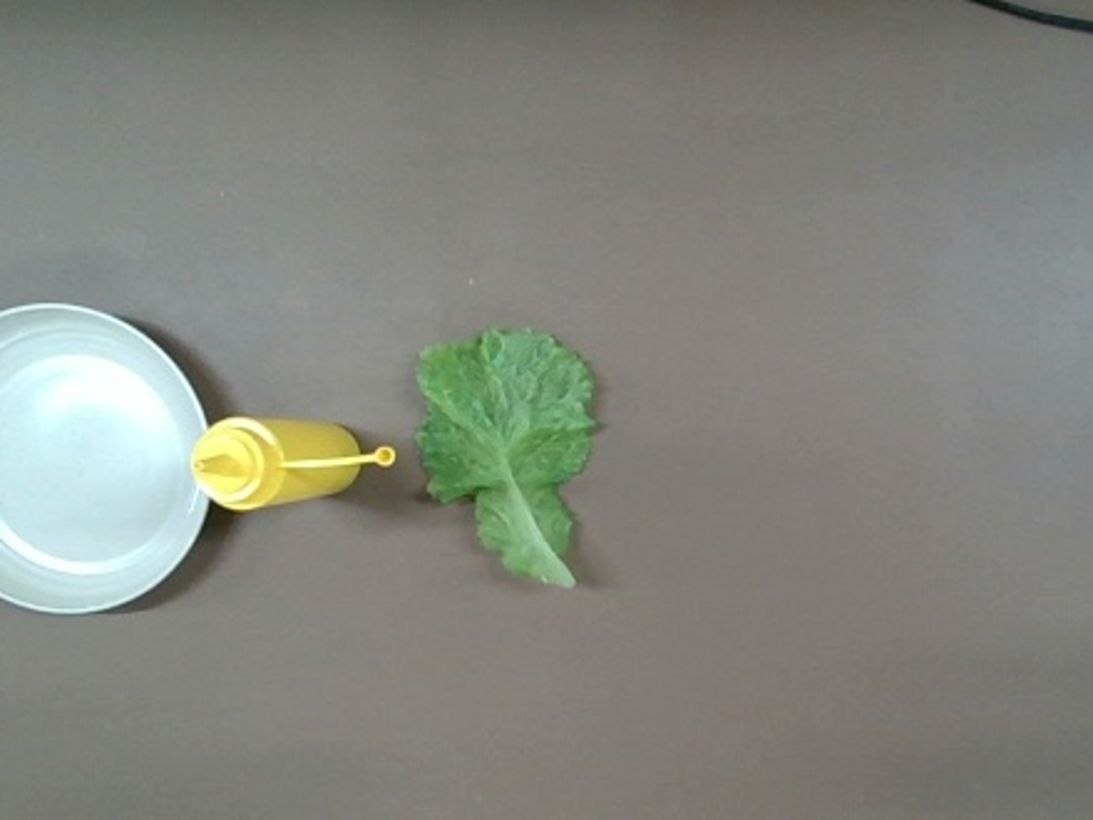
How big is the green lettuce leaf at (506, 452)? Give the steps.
Real size ~ 15.1 cm
Edge pixels: (506, 331), (506, 567)
Apparent size = 567 - 331 = 236 px
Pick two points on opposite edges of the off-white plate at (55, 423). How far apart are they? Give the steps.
Real size ~ 19.8 cm
Edge pixels: (55, 304), (55, 612)
Apparent size = 612 - 304 = 308 px
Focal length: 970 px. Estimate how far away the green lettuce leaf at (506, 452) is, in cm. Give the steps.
Depth = focal length * real size / apparent size = 970 * 15.1 / 236 = 62.1 cm
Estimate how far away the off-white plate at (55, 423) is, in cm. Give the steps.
Depth = focal length * real size / apparent size = 970 * 19.8 / 308 = 62.4 cm
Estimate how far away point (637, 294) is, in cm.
61.8
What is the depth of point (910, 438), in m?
0.623
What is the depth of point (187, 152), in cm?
61.4
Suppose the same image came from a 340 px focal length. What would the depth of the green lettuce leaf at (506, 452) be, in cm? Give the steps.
Depth = focal length * real size / apparent size = 340 * 15.1 / 236 = 21.8 cm
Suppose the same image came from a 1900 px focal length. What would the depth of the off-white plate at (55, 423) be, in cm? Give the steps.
Depth = focal length * real size / apparent size = 1900 * 19.8 / 308 = 122.1 cm
